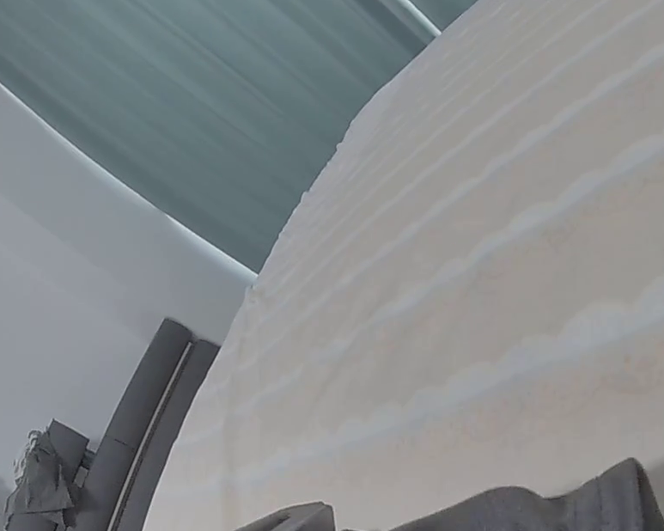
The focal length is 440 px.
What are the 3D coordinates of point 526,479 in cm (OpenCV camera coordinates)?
(5.2, 6.3, 11.2)

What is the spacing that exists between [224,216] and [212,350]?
62.9 cm

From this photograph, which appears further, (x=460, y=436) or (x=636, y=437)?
(x=460, y=436)

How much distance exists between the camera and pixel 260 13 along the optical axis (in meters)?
1.56

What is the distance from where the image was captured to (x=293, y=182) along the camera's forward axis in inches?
80.33

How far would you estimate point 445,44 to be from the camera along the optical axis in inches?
33.99

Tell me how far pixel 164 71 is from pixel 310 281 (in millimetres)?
1687

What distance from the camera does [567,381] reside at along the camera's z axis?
119 millimetres

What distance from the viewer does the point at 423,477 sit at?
0.510ft

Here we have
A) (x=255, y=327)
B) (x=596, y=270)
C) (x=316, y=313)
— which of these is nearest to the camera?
(x=596, y=270)

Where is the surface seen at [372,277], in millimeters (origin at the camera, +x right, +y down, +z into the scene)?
(29, 9, 327)

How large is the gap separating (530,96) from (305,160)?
1.71 m

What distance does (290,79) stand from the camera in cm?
170.7

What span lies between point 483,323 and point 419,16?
146.5 cm

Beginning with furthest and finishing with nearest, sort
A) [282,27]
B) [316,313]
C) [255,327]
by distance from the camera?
[282,27], [255,327], [316,313]

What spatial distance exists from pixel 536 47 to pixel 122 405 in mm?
2069

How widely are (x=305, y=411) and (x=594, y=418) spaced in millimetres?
217

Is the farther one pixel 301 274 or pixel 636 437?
pixel 301 274

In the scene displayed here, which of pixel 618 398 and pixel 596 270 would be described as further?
pixel 596 270

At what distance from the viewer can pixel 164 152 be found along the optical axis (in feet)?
6.92

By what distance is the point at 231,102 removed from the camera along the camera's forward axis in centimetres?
185.0

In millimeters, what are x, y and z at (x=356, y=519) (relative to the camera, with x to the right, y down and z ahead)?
(4, 106, 178)

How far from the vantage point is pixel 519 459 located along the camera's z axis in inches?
4.69
